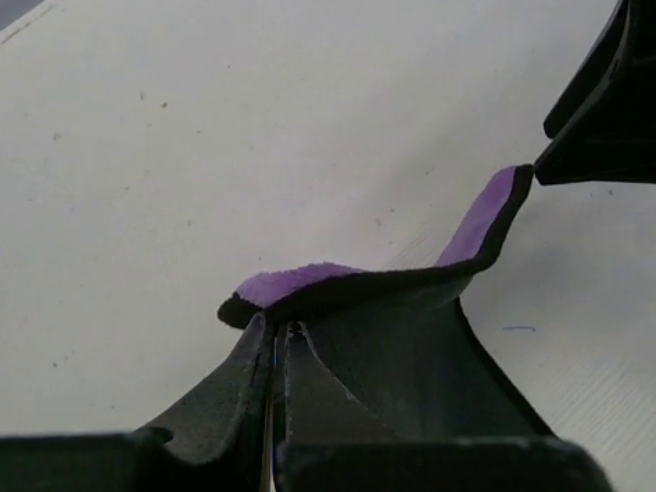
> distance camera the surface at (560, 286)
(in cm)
Roughly 41.7 centimetres from the viewpoint.
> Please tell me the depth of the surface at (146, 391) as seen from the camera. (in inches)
Its depth is about 16.6 inches.
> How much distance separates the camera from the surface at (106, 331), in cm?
About 43.8 centimetres.
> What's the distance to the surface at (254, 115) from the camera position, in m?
The camera is 0.488 metres from the surface at (254, 115).
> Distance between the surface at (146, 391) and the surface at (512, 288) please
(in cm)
Around 29.5 centimetres.
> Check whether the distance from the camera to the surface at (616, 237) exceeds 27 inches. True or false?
false
